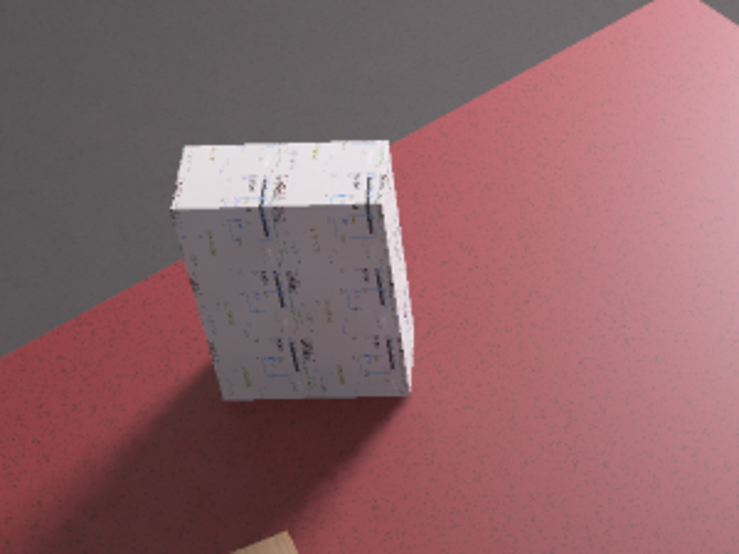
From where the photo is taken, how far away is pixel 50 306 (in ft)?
7.984

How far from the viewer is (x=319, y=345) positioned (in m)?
1.217

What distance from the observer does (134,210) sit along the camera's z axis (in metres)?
2.560

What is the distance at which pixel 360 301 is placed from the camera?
1.179 metres

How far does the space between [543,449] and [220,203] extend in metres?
0.304

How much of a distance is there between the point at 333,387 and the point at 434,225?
202 millimetres

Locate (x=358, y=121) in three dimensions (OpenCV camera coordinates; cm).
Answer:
(-1.7, -25.3, 265.2)

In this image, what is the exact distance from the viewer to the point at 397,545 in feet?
3.801

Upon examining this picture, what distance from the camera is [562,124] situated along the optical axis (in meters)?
1.456

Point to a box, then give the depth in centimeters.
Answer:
(296, 267), 115.7 centimeters

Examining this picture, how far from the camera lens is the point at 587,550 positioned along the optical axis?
1.136m

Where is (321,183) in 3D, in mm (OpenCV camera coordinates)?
(-33, -65, 1126)

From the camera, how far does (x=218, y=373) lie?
124.8 centimetres
